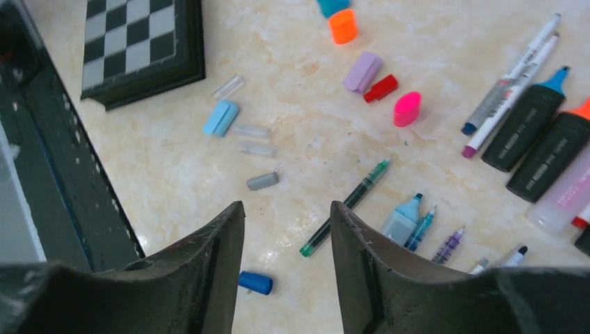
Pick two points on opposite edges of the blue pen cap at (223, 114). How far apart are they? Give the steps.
Real span ≈ 4.1 cm
Edge pixels: (212, 134), (231, 102)
Span in the image = √((231 − 212)² + (134 − 102)²) = 37 px
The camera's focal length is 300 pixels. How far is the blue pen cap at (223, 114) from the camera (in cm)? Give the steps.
Distance = focal length × real span ÷ span in the image = 300 × 4.1 ÷ 37 = 33.2 cm
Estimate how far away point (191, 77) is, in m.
0.368
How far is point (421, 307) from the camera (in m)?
0.049
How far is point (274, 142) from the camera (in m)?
0.321
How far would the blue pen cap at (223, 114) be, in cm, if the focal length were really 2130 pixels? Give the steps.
Distance = focal length × real span ÷ span in the image = 2130 × 4.1 ÷ 37 = 236.0 cm
